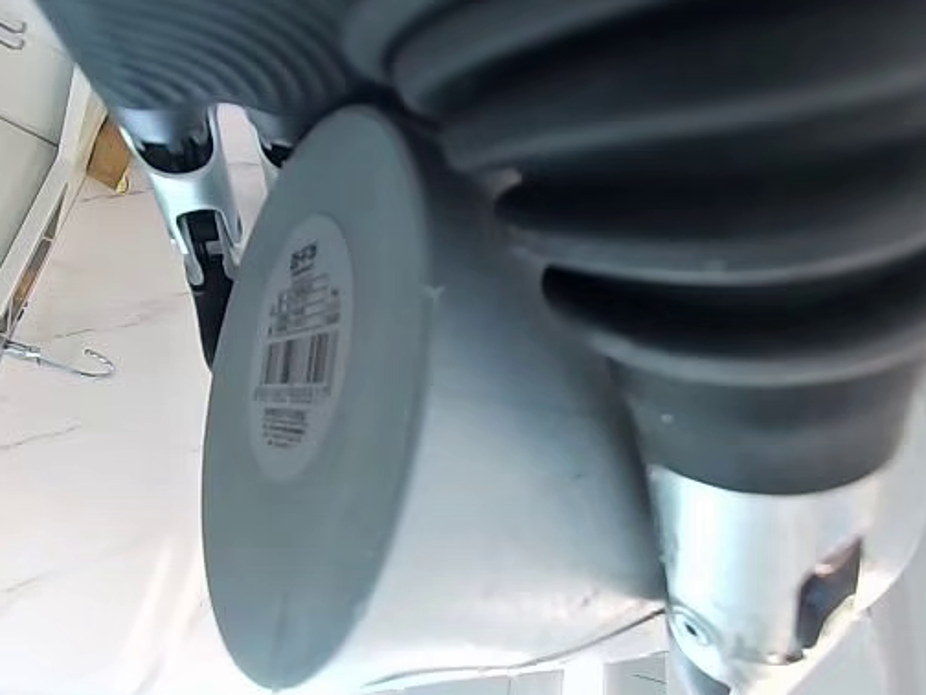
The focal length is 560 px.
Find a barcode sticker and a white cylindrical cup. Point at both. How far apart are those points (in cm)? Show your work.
Barcode sticker: pixel (293, 344), depth ≈ 8.9 cm
White cylindrical cup: pixel (473, 493), depth ≈ 6.8 cm
Difference across the image ≈ 3.3 cm
Depth difference = 8.9 - 6.8 = 2.1 cm
Straight-line distance = √(difference across the image² + depth difference²) = √(3.3² + 2.1²) = 3.9 cm
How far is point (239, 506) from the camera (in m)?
0.097
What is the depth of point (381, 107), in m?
0.079
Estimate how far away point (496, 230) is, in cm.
6.8
